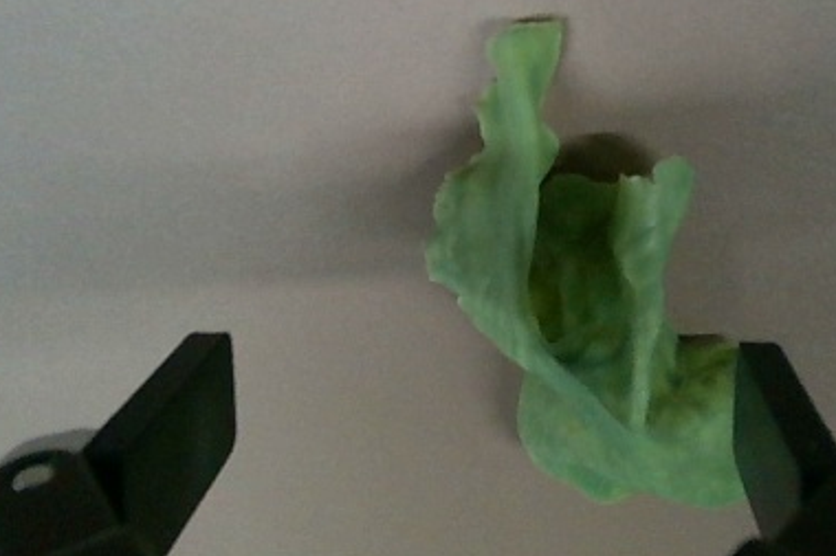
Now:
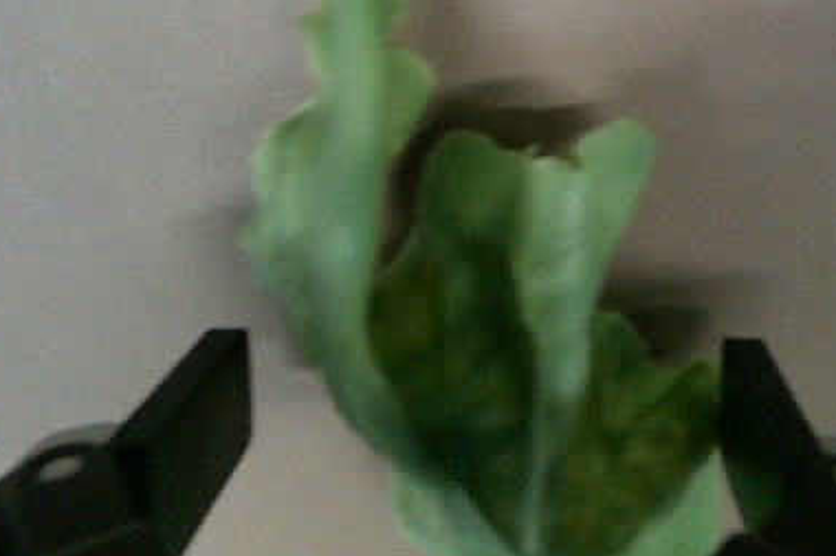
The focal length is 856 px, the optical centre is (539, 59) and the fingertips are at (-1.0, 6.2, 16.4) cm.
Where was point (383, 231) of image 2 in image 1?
[534, 236]
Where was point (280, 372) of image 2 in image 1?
[408, 318]
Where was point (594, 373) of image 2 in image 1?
[664, 327]
